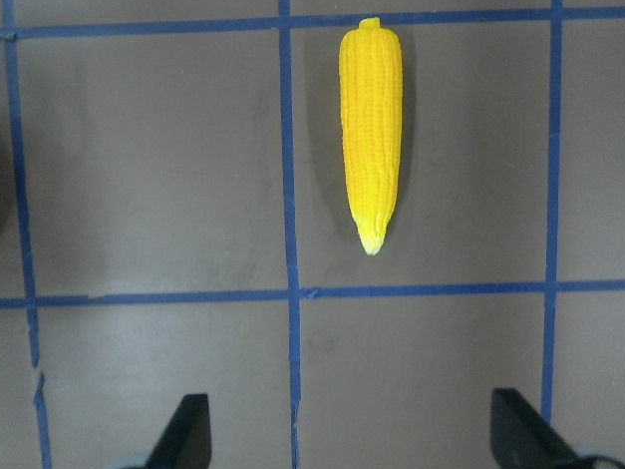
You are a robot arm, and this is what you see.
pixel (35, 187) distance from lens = 41.4cm
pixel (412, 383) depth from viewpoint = 43.5cm
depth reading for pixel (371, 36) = 36.1cm
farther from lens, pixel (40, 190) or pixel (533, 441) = pixel (40, 190)
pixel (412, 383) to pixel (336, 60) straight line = 30.2cm
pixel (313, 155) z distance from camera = 41.0cm
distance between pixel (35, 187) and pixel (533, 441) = 43.7cm
